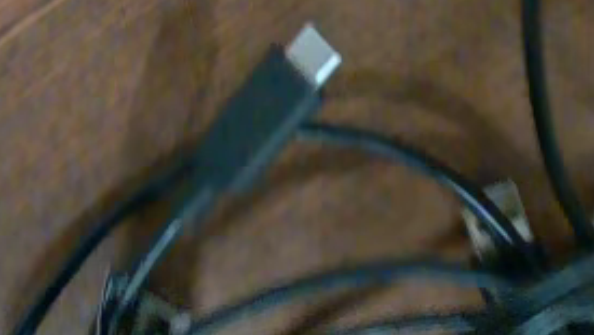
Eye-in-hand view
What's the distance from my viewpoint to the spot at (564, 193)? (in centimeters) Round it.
Roughly 14 centimeters
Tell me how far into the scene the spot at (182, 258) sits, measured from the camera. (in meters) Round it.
Roughly 0.14 meters
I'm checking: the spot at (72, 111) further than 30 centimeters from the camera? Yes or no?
No
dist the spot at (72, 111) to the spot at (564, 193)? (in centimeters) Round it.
Roughly 10 centimeters
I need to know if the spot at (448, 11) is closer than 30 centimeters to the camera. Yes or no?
Yes
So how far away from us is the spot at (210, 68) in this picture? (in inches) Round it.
Roughly 5 inches
